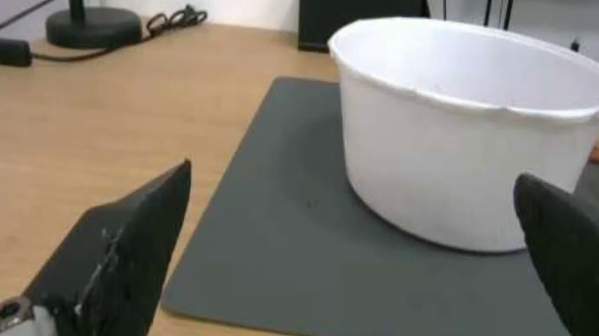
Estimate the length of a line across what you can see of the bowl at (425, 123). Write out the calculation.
Physical size ≈ 17.8 cm
Edge pixels: (341, 99), (582, 168)
Size in the image = √((582 - 341)² + (168 - 99)²) = 251 px
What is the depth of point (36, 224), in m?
0.33
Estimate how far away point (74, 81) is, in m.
0.56
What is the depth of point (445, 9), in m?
2.77
